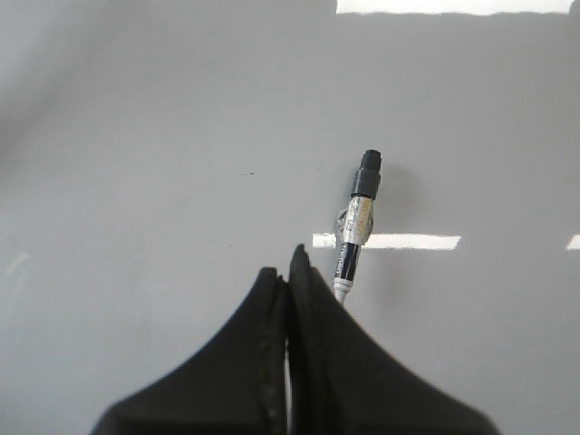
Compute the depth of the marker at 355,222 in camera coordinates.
about 346 mm
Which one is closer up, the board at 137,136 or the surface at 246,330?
the surface at 246,330
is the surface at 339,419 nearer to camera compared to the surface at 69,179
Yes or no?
yes
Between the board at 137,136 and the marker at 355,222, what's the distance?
about 197 mm
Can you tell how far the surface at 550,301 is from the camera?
about 362 mm
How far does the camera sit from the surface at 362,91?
about 392 mm
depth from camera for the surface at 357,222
about 346 mm
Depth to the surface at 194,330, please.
about 352 mm
